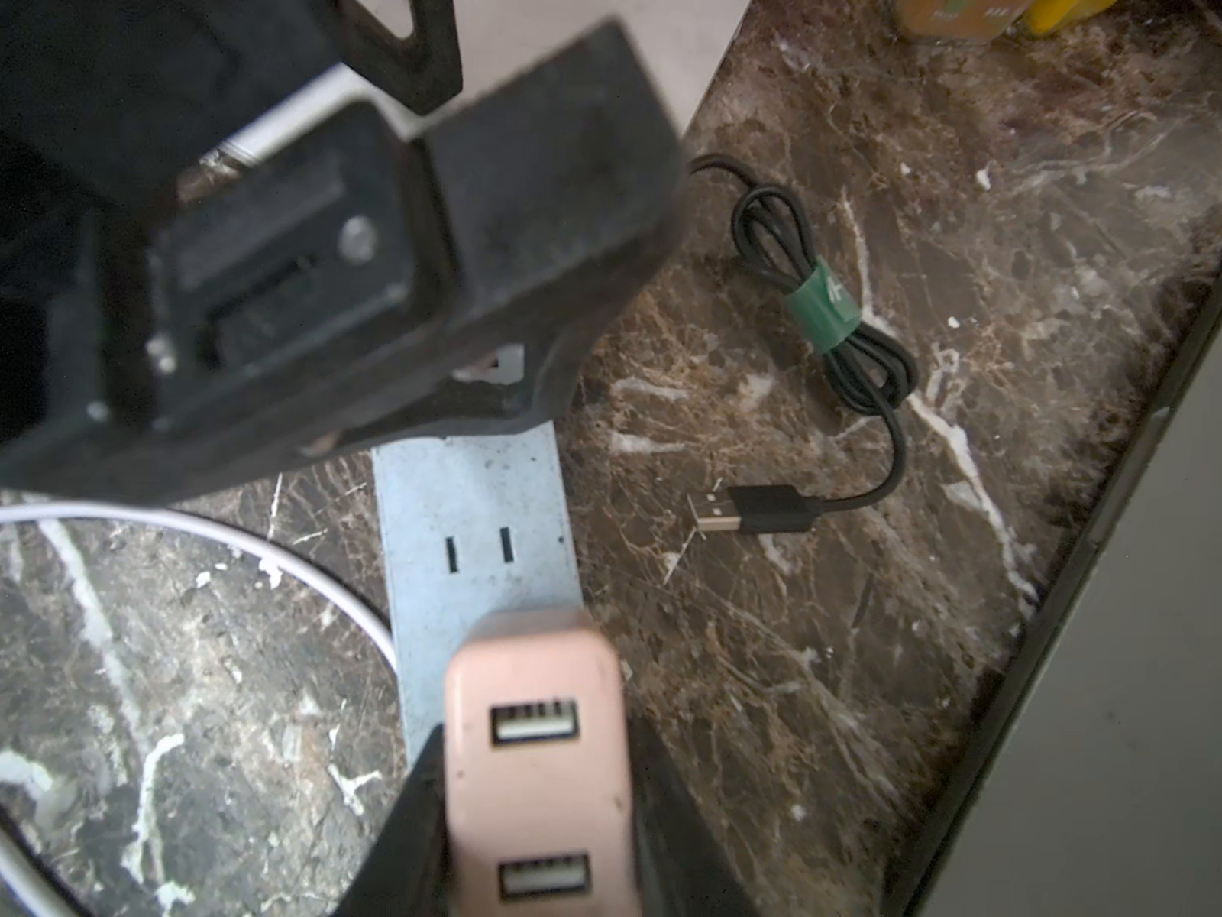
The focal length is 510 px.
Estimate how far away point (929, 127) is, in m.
0.19
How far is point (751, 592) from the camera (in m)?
0.15
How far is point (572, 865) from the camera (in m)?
0.07
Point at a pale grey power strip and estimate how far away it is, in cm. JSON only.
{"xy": [473, 501], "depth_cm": 12.1}
